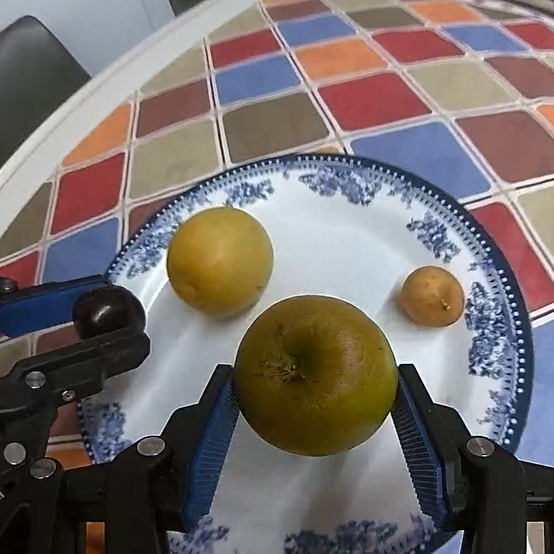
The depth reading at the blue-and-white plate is 12.7 cm.
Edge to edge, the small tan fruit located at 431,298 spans 2.8 cm.
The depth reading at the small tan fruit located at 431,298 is 15.1 cm.
